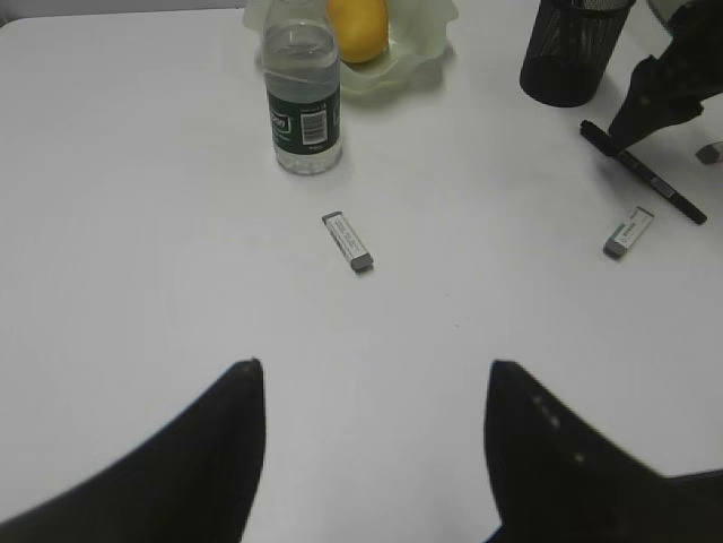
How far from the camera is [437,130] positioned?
0.53 meters

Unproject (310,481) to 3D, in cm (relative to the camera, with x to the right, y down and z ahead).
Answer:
(-3.0, 13.4, 32.6)

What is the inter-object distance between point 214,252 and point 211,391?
0.34 m

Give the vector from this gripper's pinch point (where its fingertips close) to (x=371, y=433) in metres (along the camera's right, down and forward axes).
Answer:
(0.004, 0.081, 0.224)

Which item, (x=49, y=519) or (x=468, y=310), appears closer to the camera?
(x=49, y=519)

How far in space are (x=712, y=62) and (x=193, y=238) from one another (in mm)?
394

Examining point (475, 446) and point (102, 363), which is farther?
point (102, 363)

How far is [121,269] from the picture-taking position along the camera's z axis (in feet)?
1.37

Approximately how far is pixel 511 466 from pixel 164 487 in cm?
6.0

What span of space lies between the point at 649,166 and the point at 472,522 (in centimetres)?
35.1

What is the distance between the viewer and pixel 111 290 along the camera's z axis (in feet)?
1.33

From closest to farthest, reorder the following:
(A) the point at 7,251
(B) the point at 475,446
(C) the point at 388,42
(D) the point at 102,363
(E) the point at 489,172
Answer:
1. (B) the point at 475,446
2. (D) the point at 102,363
3. (A) the point at 7,251
4. (E) the point at 489,172
5. (C) the point at 388,42

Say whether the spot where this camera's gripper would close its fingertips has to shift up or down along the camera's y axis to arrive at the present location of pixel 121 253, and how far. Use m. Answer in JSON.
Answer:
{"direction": "up", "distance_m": 0.030}

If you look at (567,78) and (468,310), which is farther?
(567,78)

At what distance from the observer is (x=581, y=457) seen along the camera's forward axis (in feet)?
0.26

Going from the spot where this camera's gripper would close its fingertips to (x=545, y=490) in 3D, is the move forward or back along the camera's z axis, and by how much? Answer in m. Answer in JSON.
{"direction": "back", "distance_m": 0.035}

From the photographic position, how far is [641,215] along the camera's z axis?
45.1 centimetres

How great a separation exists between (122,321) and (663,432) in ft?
1.19

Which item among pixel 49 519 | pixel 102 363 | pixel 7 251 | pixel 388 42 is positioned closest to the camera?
pixel 49 519

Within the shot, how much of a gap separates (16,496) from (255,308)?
0.17 meters

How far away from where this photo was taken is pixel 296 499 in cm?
32.0

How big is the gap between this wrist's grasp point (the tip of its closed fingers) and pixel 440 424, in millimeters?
245

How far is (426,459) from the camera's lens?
0.34 meters

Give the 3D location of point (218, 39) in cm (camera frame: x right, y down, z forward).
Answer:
(-15.7, -23.3, 61.4)

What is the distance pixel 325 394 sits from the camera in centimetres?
36.0

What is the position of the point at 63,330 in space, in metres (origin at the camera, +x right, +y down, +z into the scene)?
(-0.204, 0.054, 0.385)

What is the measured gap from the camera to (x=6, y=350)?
0.38 meters
